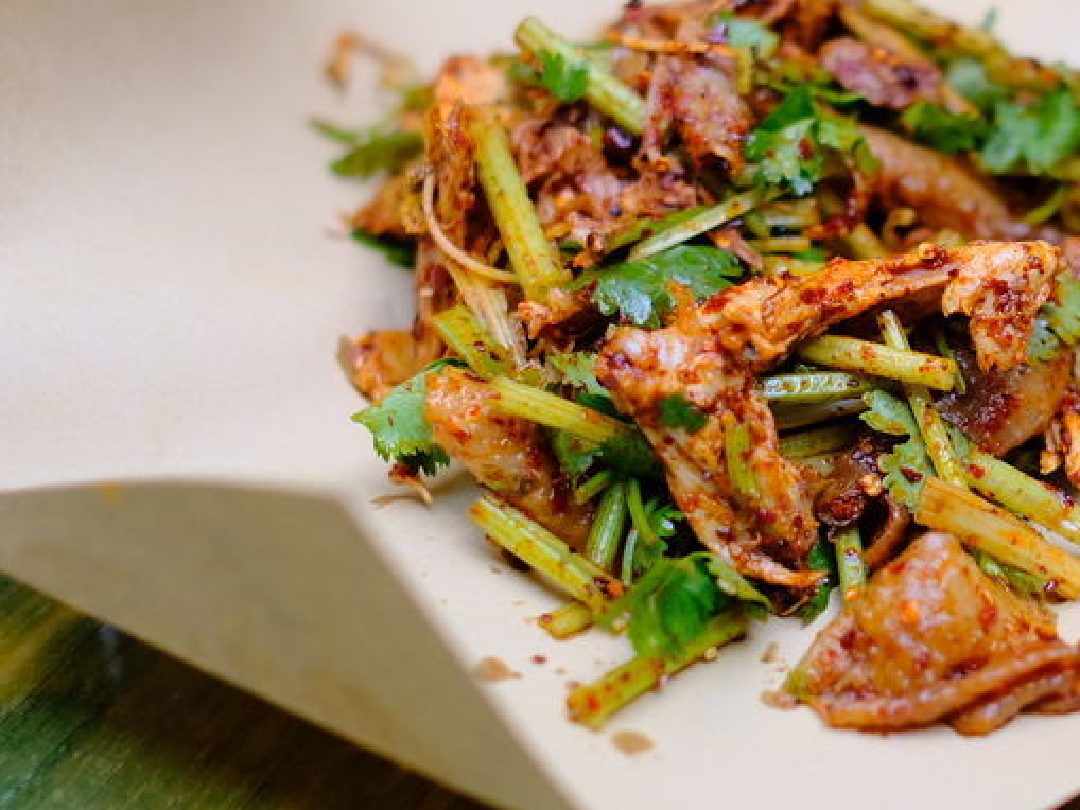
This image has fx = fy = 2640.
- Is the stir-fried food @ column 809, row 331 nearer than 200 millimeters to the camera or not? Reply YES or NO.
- NO.
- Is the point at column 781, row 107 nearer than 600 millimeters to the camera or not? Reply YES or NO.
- YES.
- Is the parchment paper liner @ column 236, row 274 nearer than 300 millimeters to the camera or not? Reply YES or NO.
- NO.
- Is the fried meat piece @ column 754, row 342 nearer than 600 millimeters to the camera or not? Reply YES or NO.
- YES.
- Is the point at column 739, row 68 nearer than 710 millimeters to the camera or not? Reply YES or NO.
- YES.
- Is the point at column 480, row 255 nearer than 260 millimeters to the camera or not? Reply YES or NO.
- NO.
